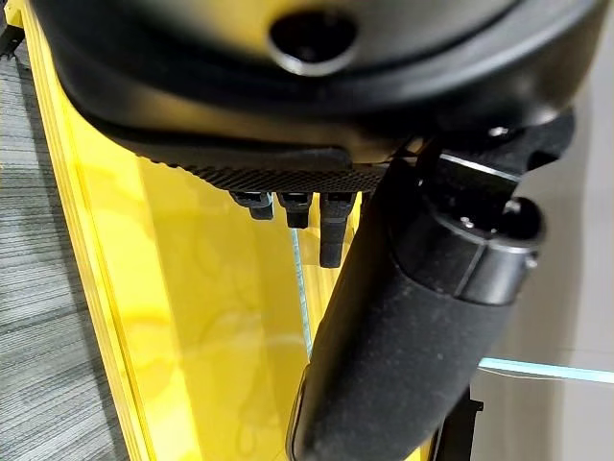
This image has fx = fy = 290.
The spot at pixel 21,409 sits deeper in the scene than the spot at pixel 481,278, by 0.399 metres.
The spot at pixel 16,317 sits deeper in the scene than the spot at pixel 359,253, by 0.385 metres.
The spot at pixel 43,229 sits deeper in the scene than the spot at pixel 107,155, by 0.078 metres.
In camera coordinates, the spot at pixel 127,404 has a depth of 0.451 metres.
